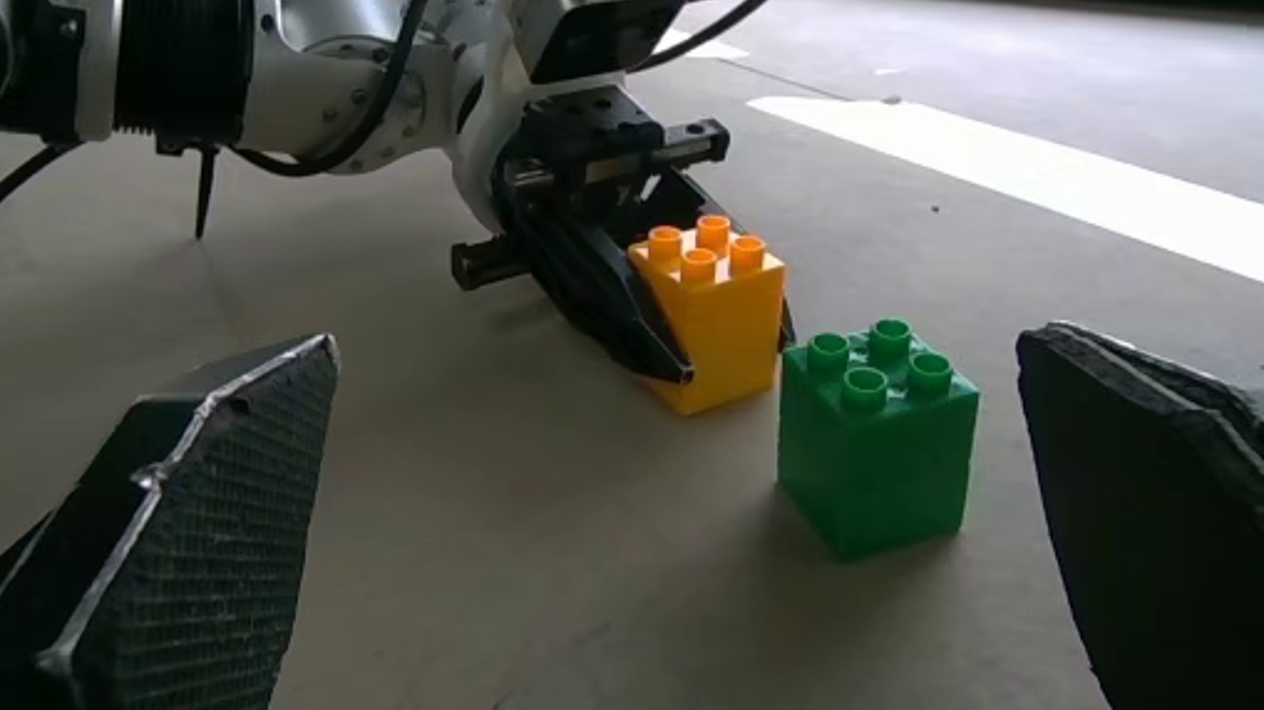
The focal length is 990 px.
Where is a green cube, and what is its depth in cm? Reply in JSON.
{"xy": [877, 413], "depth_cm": 20.3}
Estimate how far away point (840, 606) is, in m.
0.20
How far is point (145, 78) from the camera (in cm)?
31.3
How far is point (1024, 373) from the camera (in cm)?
10.1
